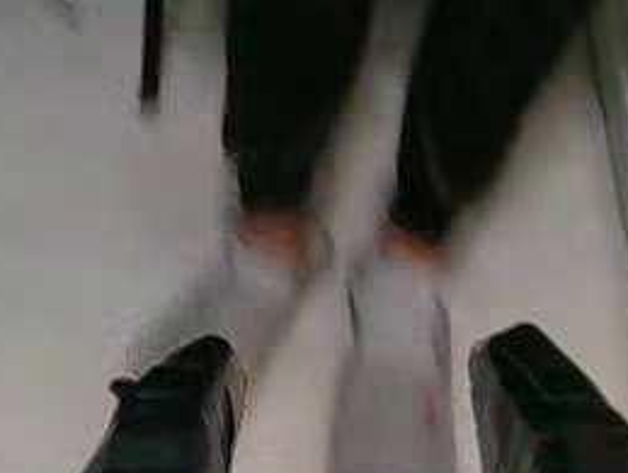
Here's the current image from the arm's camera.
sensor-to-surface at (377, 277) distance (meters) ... 0.868
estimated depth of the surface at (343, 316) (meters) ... 0.919
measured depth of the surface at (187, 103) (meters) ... 1.038
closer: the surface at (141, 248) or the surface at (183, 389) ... surface at (183, 389)
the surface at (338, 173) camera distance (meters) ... 1.027
